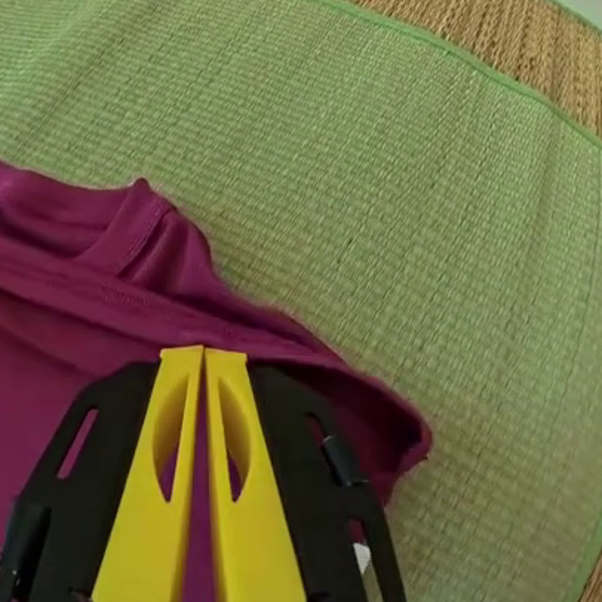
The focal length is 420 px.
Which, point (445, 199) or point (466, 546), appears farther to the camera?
point (445, 199)

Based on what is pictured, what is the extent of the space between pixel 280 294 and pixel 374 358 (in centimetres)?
6.3

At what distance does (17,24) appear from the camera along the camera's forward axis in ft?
1.026

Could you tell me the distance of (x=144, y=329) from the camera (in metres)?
0.212

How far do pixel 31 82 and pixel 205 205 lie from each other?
0.209 m

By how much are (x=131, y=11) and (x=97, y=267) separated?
271mm

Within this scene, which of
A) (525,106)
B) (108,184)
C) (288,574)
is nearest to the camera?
(288,574)

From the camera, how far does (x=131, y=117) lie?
0.275m

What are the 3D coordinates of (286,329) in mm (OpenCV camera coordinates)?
(-7, 15, 218)

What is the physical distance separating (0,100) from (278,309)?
30.0 cm

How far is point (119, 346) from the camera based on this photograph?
0.698ft

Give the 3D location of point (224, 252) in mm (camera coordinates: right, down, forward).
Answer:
(-45, -29, 245)

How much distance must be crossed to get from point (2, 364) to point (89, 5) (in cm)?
35.6

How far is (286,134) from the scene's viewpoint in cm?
28.2

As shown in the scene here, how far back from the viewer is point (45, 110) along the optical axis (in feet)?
0.893

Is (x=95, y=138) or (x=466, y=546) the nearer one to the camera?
(x=466, y=546)

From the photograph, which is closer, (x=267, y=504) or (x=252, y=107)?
(x=267, y=504)

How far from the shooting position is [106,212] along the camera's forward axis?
241 millimetres

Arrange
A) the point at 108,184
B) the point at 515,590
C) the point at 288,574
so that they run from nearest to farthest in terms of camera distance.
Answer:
the point at 288,574 → the point at 515,590 → the point at 108,184

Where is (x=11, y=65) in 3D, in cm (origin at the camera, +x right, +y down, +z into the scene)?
(-24.7, -23.0, 29.0)

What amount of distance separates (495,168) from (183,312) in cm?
24.8

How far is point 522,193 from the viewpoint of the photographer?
28.5 cm

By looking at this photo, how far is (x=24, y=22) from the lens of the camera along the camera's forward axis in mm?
313
